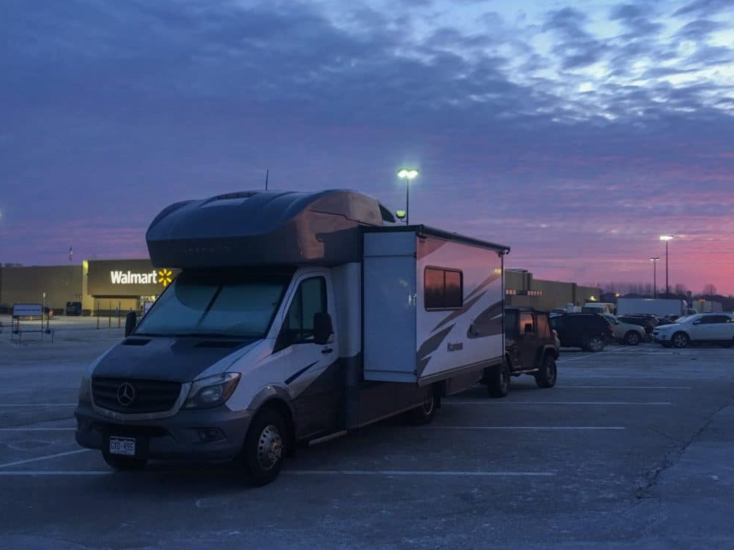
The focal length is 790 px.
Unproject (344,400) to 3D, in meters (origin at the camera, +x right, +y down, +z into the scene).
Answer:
(-0.28, 1.54, 9.72)

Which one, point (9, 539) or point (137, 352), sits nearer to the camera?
point (9, 539)

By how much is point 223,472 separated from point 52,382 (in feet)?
40.8

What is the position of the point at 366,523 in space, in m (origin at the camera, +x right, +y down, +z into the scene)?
(-0.01, 2.15, 6.84)

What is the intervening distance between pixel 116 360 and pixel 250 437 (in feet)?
5.27

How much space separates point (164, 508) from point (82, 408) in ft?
5.10

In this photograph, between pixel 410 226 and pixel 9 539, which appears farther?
pixel 410 226

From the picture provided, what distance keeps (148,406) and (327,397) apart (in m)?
2.37

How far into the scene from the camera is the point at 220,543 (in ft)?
20.6

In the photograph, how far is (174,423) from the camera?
7596 millimetres

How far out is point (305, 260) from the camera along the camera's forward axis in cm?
889

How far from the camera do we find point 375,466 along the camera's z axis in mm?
9299

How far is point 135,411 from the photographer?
25.4 feet

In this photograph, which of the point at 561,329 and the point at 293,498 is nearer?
the point at 293,498

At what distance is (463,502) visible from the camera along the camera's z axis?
7.53 metres

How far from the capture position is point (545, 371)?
17.8 meters

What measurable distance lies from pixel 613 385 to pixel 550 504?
11.8 metres

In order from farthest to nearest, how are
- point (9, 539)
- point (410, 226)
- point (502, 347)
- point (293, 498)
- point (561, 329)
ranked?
point (561, 329) → point (502, 347) → point (410, 226) → point (293, 498) → point (9, 539)

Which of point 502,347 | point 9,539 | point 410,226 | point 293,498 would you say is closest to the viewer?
point 9,539

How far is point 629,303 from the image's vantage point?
5800 centimetres

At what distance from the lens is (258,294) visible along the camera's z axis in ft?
28.9

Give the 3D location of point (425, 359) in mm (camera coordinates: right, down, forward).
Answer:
(753, 1086, 10172)

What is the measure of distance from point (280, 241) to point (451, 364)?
12.4 ft
